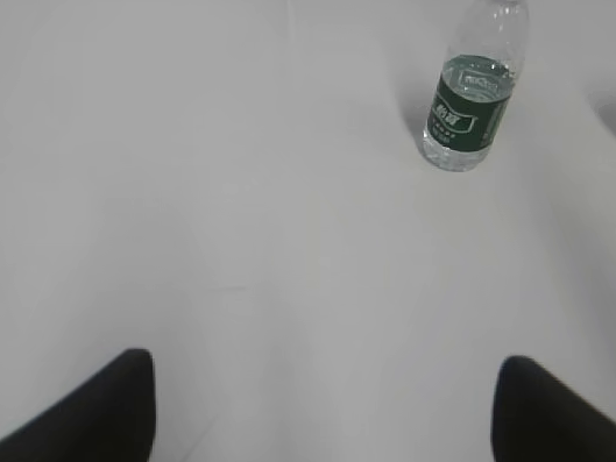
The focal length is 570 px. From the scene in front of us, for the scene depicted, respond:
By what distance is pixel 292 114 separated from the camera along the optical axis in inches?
21.32

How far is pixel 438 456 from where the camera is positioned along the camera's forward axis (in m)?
0.344

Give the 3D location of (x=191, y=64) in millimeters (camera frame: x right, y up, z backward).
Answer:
(-117, 168, -583)

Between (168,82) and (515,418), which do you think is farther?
(168,82)

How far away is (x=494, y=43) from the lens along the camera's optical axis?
411 millimetres

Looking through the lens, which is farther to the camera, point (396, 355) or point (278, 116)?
point (278, 116)

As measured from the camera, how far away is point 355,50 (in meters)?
0.615

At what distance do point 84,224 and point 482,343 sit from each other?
30.9 cm

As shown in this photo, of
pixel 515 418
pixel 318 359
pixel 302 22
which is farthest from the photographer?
pixel 302 22

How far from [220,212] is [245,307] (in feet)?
0.303

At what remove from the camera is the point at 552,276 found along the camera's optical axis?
0.433 meters

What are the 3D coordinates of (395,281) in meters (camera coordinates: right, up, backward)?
(0.065, -0.037, -0.425)

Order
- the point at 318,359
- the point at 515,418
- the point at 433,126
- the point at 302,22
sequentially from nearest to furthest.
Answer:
the point at 515,418 → the point at 318,359 → the point at 433,126 → the point at 302,22

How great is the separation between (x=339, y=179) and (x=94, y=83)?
0.259m

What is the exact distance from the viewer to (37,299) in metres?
0.401

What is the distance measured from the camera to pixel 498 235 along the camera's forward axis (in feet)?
1.500

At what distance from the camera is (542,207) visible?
479 millimetres

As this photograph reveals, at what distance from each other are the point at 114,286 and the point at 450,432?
0.247m

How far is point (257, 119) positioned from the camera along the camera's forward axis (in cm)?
53.4

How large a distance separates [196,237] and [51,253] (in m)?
0.103

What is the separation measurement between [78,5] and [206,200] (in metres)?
0.332

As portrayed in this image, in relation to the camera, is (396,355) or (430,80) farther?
(430,80)

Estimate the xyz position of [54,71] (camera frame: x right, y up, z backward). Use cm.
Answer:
(-24.5, 15.4, -56.4)
